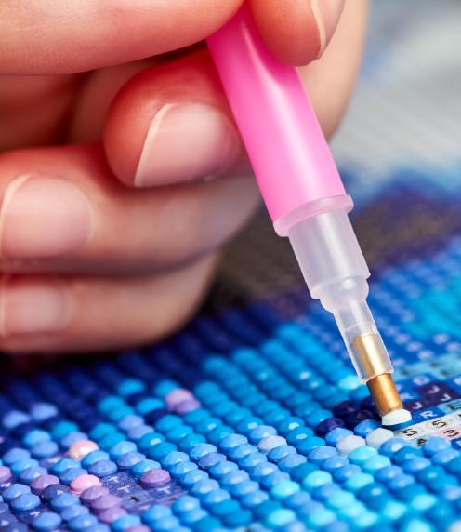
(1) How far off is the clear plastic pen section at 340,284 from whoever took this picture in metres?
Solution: Maybe 0.141 m.
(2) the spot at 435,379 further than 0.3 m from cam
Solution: no
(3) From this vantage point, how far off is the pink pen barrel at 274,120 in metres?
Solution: Maybe 0.143 m.
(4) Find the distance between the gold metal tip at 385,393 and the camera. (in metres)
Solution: The gold metal tip at 385,393 sits about 0.139 m away.
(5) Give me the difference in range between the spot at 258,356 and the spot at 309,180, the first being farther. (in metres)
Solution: Around 0.024 m deeper.
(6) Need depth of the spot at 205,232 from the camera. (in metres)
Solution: Estimated at 0.171 m.
